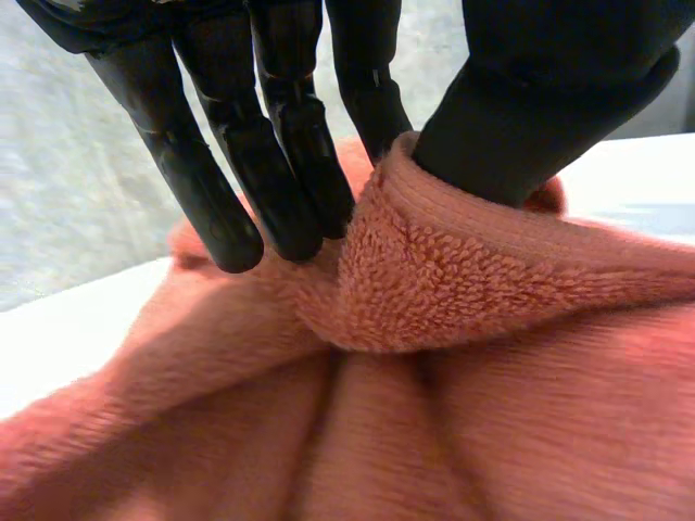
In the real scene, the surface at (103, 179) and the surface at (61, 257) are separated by 11.9 cm, point to point.
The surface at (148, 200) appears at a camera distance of 60.9 cm.
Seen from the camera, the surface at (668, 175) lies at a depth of 37.4 cm.
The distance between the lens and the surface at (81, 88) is 55.0 cm.
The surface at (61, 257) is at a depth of 56.8 cm.
